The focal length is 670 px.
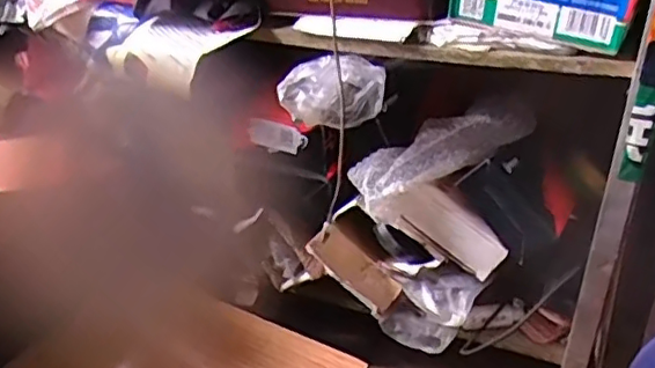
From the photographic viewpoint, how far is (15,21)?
91.4 cm

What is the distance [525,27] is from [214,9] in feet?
1.19

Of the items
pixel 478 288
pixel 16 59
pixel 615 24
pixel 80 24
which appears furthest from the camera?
pixel 16 59

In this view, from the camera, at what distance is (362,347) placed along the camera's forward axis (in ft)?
3.23

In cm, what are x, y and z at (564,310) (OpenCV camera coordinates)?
(28.5, 15.3, 80.9)

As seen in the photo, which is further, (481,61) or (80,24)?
(80,24)

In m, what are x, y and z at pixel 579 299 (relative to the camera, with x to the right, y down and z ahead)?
(0.285, 0.131, 0.761)

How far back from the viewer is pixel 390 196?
0.76m

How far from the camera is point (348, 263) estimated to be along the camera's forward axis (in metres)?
0.81

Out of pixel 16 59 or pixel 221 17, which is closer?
pixel 221 17

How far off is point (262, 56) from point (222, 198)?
215mm

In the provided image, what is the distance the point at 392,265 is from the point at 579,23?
0.35m

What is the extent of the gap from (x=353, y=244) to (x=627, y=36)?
14.90 inches

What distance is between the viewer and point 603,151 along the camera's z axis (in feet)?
2.72

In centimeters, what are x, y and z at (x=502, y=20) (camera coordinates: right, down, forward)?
(18.2, -17.0, 69.7)

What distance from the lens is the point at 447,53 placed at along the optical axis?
0.73m

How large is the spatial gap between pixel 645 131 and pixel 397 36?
10.81 inches

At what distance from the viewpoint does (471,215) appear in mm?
772

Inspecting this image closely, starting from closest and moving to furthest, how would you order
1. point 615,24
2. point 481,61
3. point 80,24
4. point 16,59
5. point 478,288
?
point 615,24, point 481,61, point 478,288, point 80,24, point 16,59

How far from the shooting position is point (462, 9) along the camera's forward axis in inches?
28.27

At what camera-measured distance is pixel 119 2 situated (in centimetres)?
88.4

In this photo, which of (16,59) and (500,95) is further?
(16,59)

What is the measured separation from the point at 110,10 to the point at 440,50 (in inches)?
17.58
